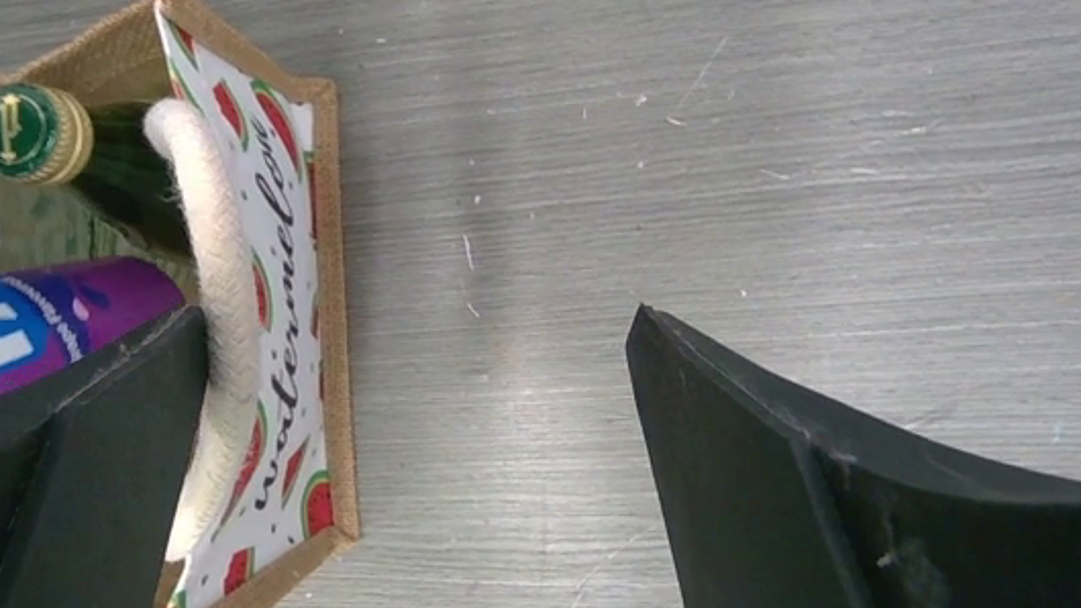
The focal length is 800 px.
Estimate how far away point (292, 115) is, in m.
0.350
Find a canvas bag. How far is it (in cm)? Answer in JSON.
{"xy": [290, 517], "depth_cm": 32.2}
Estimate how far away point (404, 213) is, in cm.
38.2
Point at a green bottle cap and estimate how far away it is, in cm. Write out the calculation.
Position in the image: (33, 129)
Opposite edges: (27, 179), (38, 86)
Span in the image = sqrt((38 - 27)^2 + (179 - 86)^2) = 94 px
Actual span: about 2.5 cm
Distance from the camera = focal length * actual span / span in the image = 800 * 2.5 / 94 = 21.3 cm
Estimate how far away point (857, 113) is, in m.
0.341
